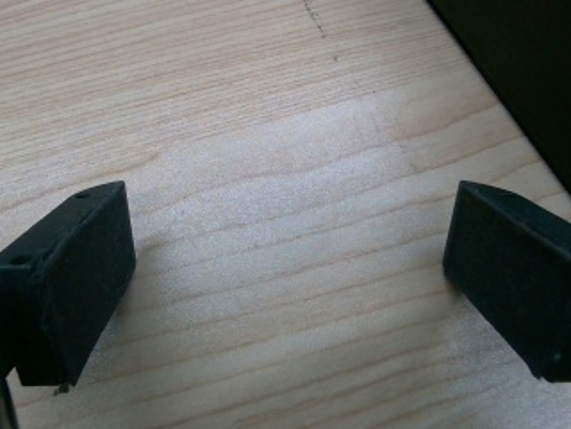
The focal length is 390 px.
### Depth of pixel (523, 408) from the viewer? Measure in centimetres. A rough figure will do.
Relative to the camera, pixel (523, 408) sits at a depth of 9 centimetres.

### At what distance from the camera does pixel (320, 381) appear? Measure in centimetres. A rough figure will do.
The depth of pixel (320, 381) is 9 centimetres.

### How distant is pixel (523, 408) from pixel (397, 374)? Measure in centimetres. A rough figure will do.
As the crow flies, pixel (397, 374) to pixel (523, 408) is 3 centimetres.

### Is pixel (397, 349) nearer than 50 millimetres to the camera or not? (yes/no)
no

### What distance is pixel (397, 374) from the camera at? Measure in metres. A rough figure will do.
The depth of pixel (397, 374) is 0.09 metres.

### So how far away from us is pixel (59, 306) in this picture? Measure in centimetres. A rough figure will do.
The depth of pixel (59, 306) is 6 centimetres.

